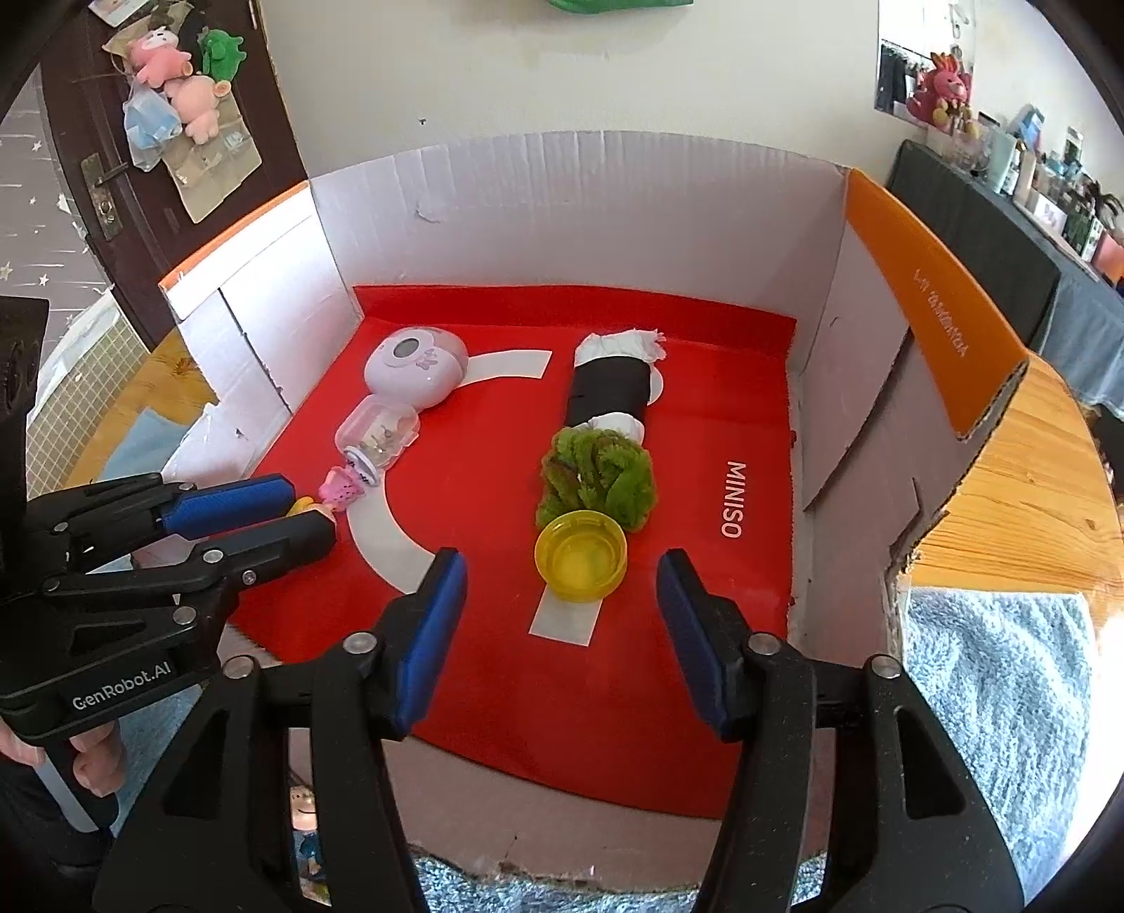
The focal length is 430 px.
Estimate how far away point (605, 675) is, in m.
0.12
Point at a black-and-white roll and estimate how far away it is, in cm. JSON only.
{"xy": [613, 383], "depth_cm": 17.6}
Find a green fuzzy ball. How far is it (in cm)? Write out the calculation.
Location: (598, 477)
Edge pixels: (541, 477), (653, 479)
Span in the image = sqrt((653 - 541)^2 + (479 - 477)^2) = 112 px
True span ≈ 3.9 cm
Distance = focal length * true span / span in the image = 430 * 3.9 / 112 = 15.0 cm
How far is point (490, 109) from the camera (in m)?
0.91
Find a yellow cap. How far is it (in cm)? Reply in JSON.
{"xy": [580, 555], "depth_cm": 14.3}
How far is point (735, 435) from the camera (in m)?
0.17
